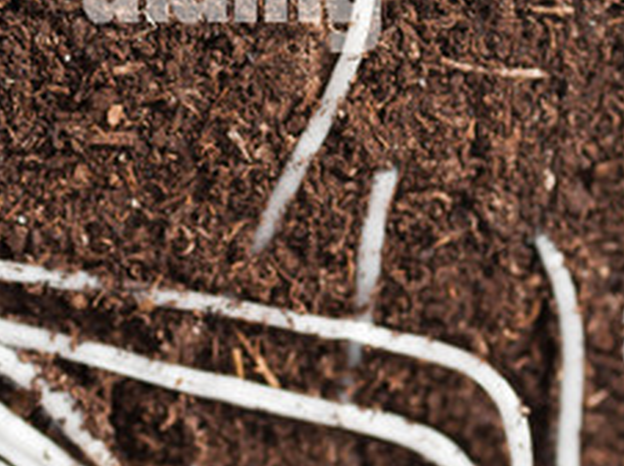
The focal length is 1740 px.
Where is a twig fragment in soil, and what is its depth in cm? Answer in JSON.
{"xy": [498, 73], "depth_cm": 25.4}
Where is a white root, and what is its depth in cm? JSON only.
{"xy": [291, 409], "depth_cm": 25.6}
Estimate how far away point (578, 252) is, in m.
0.264
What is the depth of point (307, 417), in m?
0.257
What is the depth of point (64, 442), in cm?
25.5
